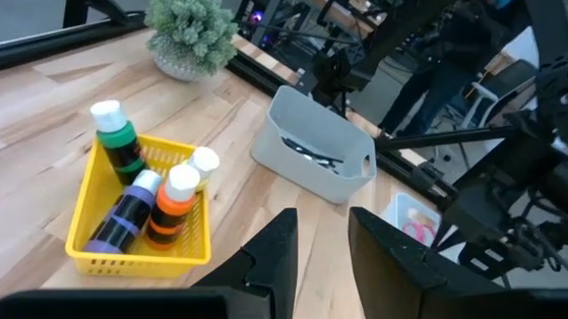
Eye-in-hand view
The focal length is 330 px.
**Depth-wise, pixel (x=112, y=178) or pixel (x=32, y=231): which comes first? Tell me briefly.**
It's pixel (x=32, y=231).

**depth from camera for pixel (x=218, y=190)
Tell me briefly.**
It's 446 mm away.

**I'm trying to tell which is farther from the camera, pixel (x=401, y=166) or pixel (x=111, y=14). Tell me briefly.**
Pixel (x=401, y=166) is more distant.

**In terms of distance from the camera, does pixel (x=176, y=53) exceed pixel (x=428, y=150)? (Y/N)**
N

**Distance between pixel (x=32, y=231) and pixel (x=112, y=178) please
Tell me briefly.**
About 87 mm, straight-line.

